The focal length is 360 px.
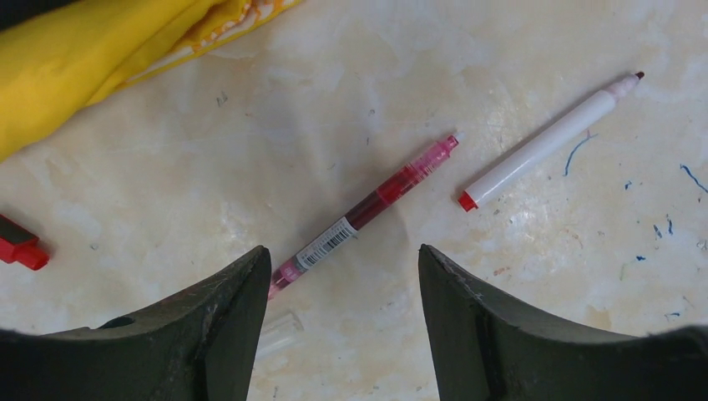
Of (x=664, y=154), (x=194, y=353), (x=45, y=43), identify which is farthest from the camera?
(x=664, y=154)

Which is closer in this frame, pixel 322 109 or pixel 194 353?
pixel 194 353

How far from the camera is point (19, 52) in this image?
0.13m

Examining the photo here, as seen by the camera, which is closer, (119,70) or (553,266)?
(119,70)

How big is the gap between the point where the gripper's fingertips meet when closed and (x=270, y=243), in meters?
0.04

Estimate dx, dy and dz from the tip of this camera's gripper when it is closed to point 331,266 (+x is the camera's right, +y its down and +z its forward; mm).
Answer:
(-7, 10, 24)

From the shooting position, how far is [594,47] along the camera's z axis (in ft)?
0.47

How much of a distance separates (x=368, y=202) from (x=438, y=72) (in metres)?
0.06

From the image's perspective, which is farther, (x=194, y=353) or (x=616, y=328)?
(x=616, y=328)

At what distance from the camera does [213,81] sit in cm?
15.7

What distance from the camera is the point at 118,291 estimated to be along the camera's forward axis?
0.18 m

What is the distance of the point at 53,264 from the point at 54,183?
1.70 inches

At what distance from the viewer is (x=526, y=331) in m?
0.07

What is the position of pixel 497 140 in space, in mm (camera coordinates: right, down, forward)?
(61, -27, 155)

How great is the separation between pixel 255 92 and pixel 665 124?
0.17 metres

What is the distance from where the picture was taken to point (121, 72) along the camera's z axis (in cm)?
13.5

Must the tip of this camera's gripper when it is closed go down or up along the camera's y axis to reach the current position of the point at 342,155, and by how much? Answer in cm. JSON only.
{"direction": "up", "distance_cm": 4.1}

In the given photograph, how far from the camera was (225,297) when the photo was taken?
0.308 ft

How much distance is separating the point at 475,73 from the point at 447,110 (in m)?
0.02

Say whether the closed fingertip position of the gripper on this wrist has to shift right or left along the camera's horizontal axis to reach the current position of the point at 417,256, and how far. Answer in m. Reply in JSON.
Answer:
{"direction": "right", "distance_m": 0.034}

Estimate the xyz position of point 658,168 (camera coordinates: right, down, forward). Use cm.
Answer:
(13.0, -1.5, 15.3)

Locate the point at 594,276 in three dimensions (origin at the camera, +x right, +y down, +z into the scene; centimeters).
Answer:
(11.2, 3.4, 16.6)

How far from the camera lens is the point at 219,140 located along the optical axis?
162 millimetres

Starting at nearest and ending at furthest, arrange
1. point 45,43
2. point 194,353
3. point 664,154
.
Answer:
point 194,353 < point 45,43 < point 664,154

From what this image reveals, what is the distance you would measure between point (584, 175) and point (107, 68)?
196 mm

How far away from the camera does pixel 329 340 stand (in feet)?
0.60

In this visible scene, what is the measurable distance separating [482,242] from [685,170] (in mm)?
89
